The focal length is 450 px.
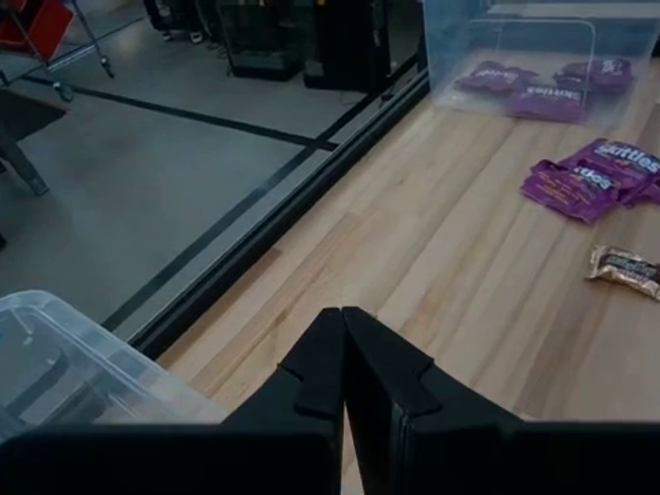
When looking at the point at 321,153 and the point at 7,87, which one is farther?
the point at 7,87

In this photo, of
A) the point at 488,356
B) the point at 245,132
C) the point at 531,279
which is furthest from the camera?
the point at 245,132

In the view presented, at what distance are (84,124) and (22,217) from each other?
3.255 feet

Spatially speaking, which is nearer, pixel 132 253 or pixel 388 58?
pixel 132 253

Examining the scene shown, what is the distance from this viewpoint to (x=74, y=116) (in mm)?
3023

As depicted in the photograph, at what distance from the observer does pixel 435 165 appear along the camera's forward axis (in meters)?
0.493

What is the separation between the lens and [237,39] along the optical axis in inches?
111.89

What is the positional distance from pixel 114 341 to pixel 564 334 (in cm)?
29.3

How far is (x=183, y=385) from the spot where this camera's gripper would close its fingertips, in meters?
0.095

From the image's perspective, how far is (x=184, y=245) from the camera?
70.88 inches

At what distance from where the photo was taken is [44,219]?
6.957ft

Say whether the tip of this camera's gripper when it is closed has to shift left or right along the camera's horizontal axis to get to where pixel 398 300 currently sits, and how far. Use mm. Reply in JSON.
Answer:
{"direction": "right", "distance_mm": 53}

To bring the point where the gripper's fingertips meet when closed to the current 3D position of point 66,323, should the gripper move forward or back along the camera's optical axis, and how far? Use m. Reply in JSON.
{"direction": "forward", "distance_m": 0.094}

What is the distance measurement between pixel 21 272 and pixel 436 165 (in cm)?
200.1

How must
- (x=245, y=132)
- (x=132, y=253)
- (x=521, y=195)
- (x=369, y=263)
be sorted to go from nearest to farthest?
(x=369, y=263)
(x=521, y=195)
(x=132, y=253)
(x=245, y=132)

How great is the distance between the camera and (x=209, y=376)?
0.341m

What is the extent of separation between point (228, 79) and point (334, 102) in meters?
0.952

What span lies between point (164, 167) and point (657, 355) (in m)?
2.323

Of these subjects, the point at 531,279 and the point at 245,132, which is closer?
the point at 531,279

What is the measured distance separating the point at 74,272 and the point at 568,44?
1.885 meters

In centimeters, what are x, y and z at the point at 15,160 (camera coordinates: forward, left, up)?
(218.5, 163.7, 45.6)

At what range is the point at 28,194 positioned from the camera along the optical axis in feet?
7.597

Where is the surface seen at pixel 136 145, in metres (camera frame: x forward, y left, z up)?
(2.531, 1.135, 0.601)

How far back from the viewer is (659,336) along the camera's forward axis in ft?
1.030

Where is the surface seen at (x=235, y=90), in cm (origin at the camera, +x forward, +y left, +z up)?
(287.1, 61.8, 102.7)

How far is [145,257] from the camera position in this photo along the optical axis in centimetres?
178.1

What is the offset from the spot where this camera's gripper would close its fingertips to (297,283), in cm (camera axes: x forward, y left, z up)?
(28.8, 3.1, -1.3)
